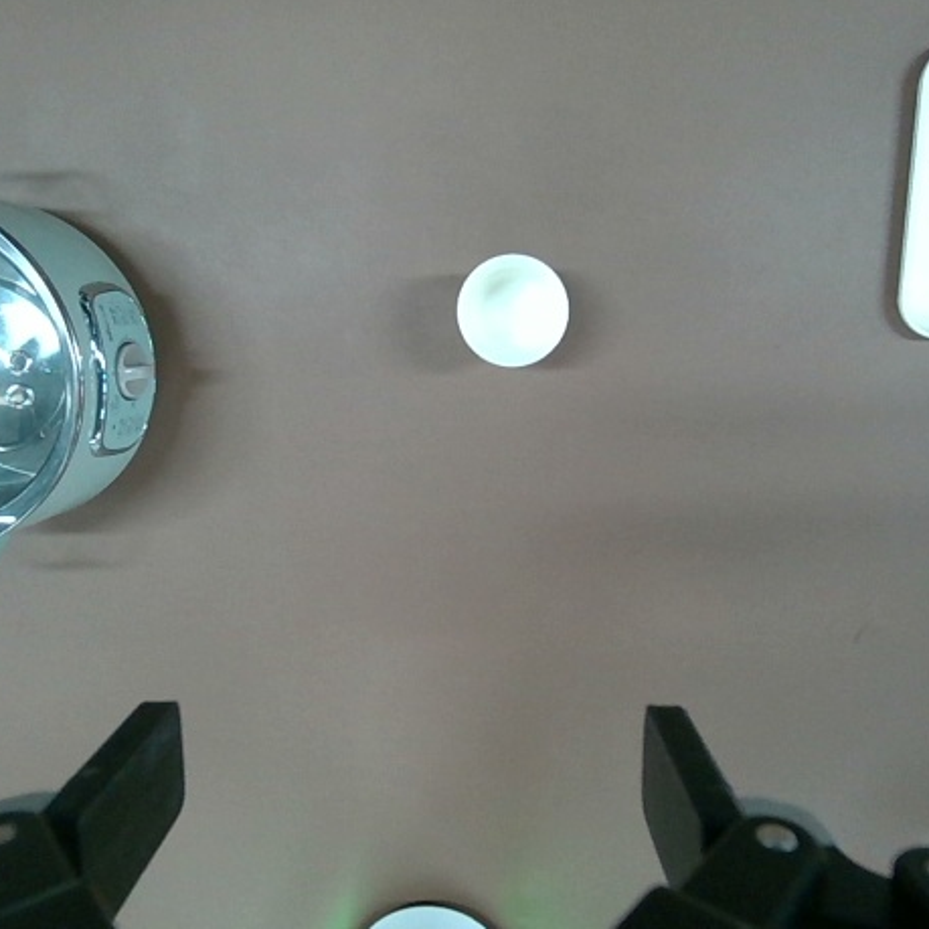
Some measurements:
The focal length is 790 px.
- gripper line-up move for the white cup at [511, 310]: right by 4.5 centimeters, up by 12.8 centimeters
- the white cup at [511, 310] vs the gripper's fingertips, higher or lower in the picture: higher
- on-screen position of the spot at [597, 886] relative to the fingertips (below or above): below
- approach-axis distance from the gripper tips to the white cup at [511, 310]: 41.6 centimeters
